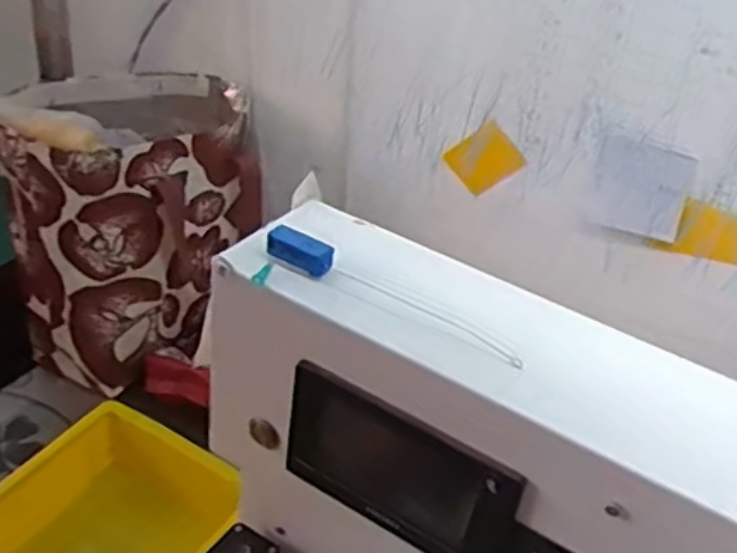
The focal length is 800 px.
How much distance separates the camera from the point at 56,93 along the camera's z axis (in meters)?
0.91

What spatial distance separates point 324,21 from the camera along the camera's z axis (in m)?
0.82

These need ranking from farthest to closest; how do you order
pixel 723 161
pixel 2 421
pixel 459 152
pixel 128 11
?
pixel 128 11 → pixel 2 421 → pixel 459 152 → pixel 723 161

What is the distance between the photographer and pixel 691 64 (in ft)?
2.04

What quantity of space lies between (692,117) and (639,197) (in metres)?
0.08

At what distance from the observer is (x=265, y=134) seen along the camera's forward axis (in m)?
0.92

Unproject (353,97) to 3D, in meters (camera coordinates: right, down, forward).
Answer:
(-0.016, -0.188, 0.846)

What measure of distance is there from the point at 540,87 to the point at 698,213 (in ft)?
0.56

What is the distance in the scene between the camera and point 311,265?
46.8 cm

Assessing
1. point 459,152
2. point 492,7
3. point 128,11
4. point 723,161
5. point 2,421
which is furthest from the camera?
point 128,11

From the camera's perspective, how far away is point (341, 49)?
82.9cm

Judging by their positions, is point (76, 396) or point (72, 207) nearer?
point (72, 207)

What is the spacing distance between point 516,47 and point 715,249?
0.24 meters

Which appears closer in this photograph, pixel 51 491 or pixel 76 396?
pixel 51 491

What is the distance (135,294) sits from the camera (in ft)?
2.83

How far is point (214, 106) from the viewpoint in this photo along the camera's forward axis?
36.91 inches

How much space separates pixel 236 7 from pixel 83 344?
0.40 metres

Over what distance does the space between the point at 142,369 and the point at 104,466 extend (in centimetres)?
14.8

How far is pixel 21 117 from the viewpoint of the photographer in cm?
79.2

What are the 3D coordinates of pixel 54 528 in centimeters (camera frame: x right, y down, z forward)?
(-29.0, 23.2, 74.8)

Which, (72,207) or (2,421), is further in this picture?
(2,421)

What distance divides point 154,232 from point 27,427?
0.830 ft

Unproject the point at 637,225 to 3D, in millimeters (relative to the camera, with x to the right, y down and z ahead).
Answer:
(235, -44, 699)
